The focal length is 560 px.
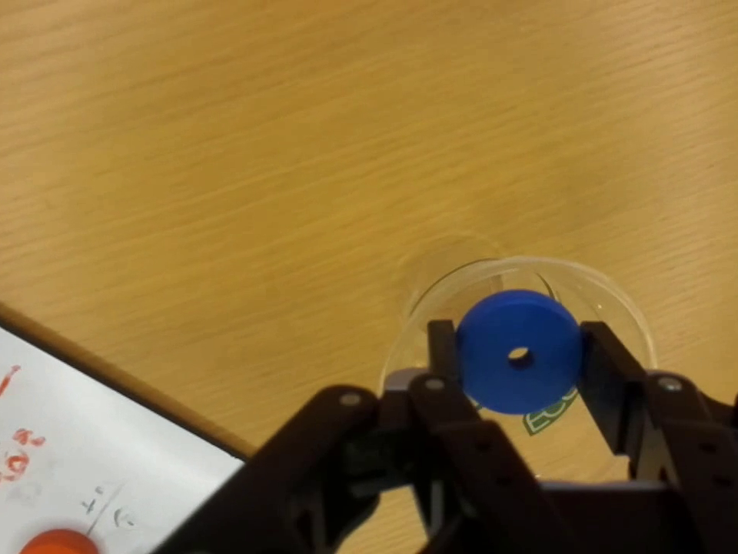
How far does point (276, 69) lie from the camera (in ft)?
0.821

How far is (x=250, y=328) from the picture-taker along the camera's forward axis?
0.931 ft

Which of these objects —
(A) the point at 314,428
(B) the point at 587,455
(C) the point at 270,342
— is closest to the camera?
(A) the point at 314,428

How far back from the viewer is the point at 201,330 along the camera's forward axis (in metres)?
0.283

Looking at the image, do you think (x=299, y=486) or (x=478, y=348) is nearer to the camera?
(x=299, y=486)

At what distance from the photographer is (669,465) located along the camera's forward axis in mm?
91

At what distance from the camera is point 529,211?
10.80 inches

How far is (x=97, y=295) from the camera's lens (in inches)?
10.81

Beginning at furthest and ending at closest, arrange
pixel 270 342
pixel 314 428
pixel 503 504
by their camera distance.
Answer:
pixel 270 342 > pixel 314 428 > pixel 503 504

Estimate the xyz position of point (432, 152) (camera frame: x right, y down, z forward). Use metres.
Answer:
(0.030, -0.058, 0.264)

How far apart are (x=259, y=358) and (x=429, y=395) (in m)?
0.182

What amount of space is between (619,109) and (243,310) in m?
0.206

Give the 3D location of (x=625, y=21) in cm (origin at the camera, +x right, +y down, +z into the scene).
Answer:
(11.8, -11.8, 25.1)

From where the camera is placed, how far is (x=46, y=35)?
242 mm

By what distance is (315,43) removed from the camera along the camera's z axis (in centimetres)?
24.8

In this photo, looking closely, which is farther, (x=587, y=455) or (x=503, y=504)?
(x=587, y=455)

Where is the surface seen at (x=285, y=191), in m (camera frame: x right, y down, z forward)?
(-0.038, -0.039, 0.265)

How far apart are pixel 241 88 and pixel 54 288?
12.6 cm

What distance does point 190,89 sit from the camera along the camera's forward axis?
0.822ft

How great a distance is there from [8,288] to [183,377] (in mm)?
86

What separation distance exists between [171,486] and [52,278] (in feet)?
0.387

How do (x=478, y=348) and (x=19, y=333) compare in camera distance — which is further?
(x=19, y=333)

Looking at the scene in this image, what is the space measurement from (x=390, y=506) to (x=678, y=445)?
9.90 inches
